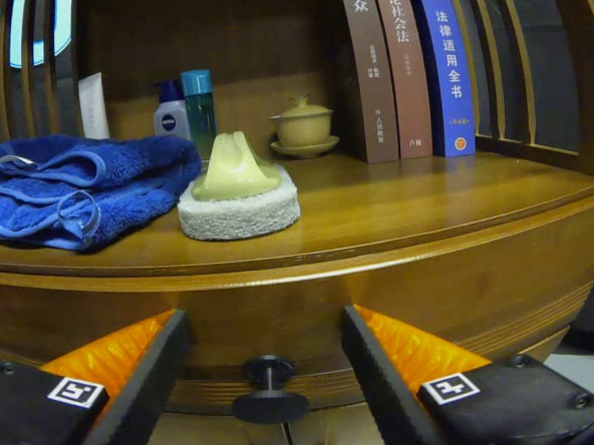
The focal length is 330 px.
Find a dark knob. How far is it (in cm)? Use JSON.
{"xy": [270, 405], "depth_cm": 10.4}
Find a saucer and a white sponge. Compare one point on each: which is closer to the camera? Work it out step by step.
Saucer: at (301, 152), depth ~ 38.3 cm
White sponge: at (256, 214), depth ~ 17.3 cm
Compare the depths: 17.3 < 38.3
Closer to the camera: white sponge
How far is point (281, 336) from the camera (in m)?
0.137
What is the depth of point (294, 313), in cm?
13.5
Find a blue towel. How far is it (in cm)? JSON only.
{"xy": [82, 189], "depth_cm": 19.8}
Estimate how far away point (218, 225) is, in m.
0.173
